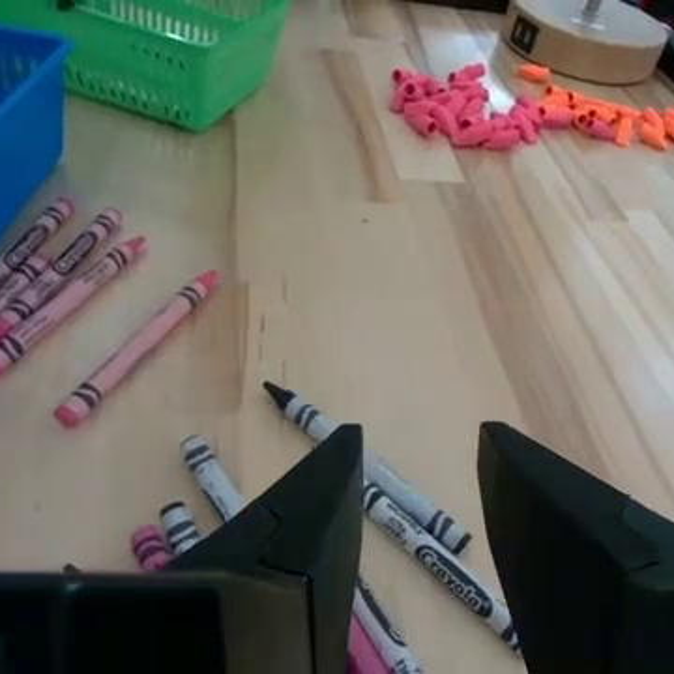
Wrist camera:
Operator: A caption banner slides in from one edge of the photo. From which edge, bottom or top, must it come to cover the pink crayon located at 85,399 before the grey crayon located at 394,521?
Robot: top
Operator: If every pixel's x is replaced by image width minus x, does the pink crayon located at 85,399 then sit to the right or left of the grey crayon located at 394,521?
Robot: right
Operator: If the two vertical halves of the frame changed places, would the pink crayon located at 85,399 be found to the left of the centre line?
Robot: no
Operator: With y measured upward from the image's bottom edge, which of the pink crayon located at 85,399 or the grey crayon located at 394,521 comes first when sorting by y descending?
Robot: the pink crayon
